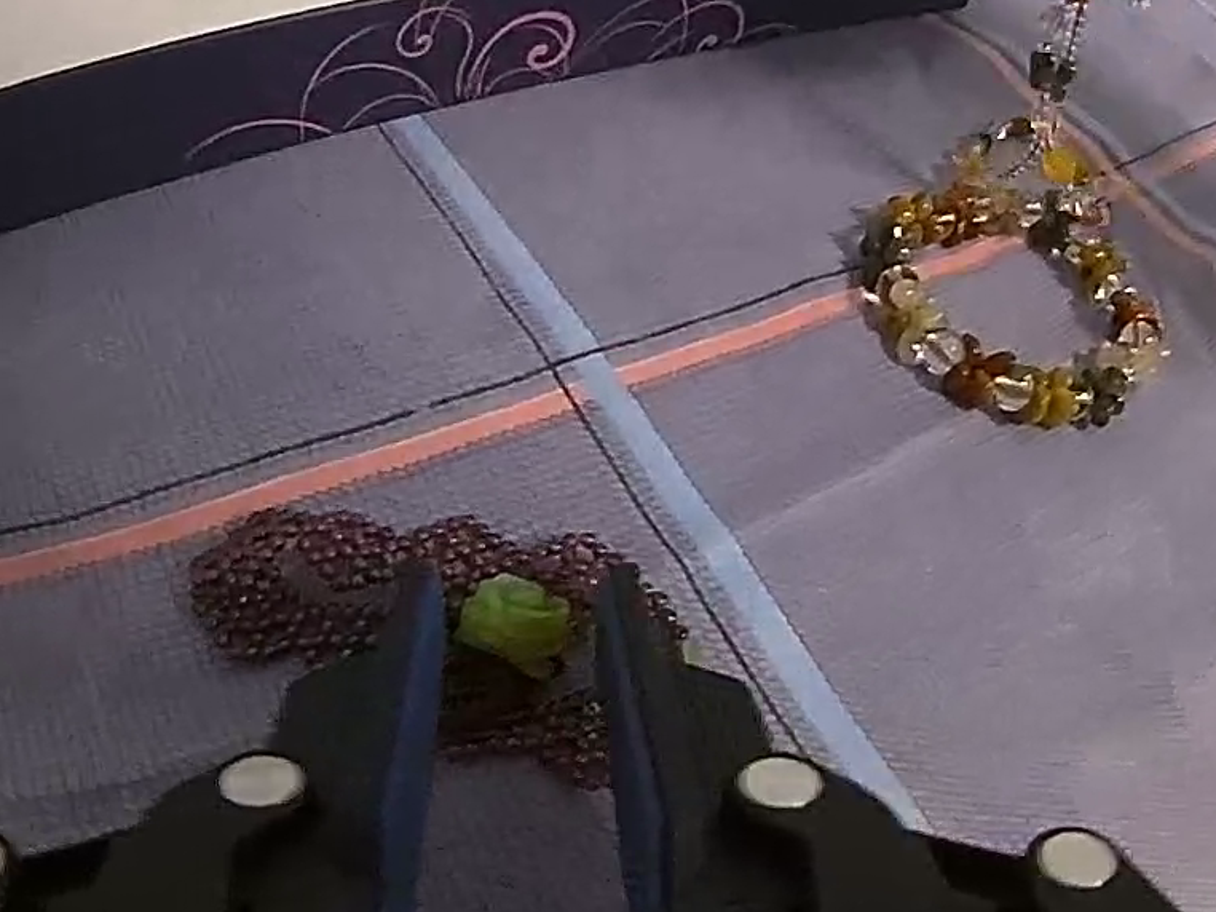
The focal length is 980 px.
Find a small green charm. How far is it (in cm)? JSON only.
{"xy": [521, 625], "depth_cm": 12.4}
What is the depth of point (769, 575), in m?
0.142
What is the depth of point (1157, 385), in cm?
17.5
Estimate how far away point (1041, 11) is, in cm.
27.3
